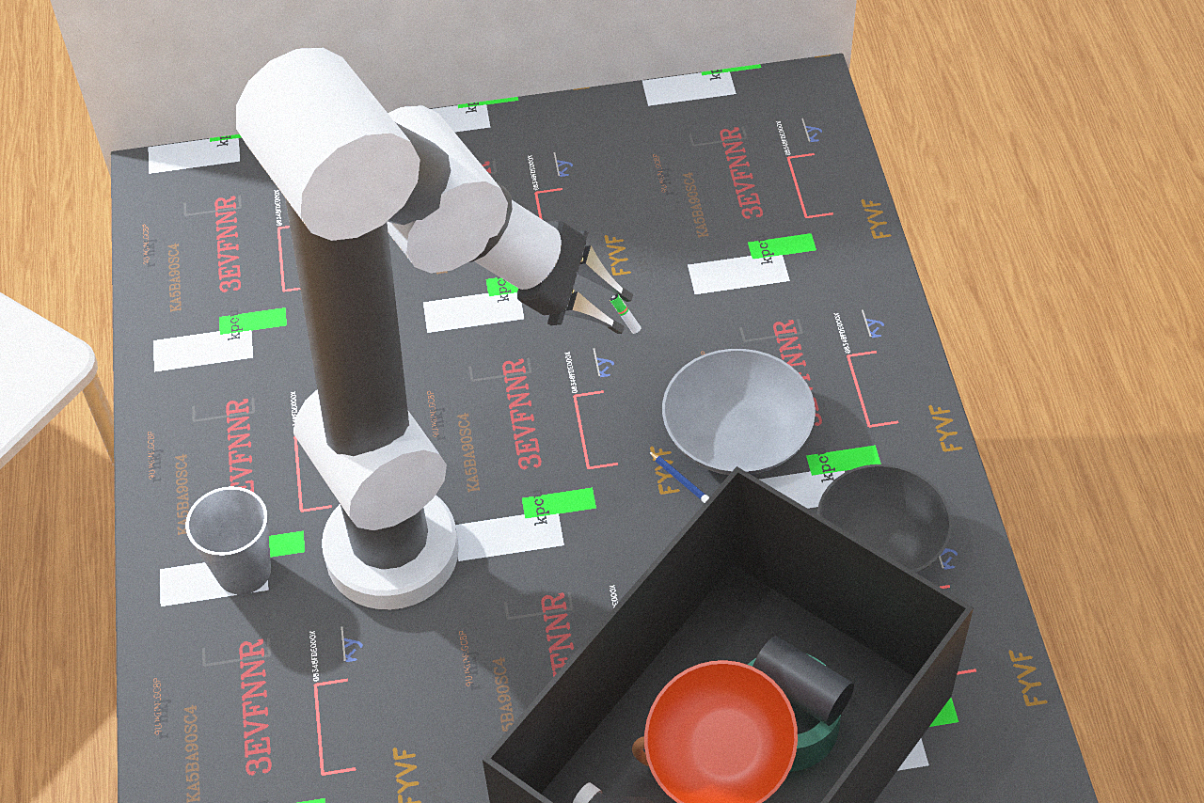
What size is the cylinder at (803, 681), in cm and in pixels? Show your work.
Real size ≈ 9.3 cm
Edge pixels: (759, 653), (845, 707)
Size in the image = √((845 − 759)² + (707 − 653)²) = 102 px
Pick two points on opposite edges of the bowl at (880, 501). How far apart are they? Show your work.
Real size ≈ 12.7 cm
Edge pixels: (839, 477), (947, 541)
Size in the image = √((947 − 839)² + (541 − 477)²) = 126 px
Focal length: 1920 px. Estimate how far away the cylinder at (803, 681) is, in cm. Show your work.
Distance = focal length × real size / size in the image = 1920 × 9.3 / 102 = 175.1 cm
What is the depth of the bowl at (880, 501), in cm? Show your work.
Distance = focal length × real size / size in the image = 1920 × 12.7 / 126 = 193.5 cm
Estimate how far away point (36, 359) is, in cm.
267.6
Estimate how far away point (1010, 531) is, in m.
3.003
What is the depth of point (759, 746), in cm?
172.4
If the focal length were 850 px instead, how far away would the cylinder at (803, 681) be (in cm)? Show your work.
Distance = focal length × real size / size in the image = 850 × 9.3 / 102 = 77.5 cm
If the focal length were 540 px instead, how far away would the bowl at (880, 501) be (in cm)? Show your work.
Distance = focal length × real size / size in the image = 540 × 12.7 / 126 = 54.4 cm
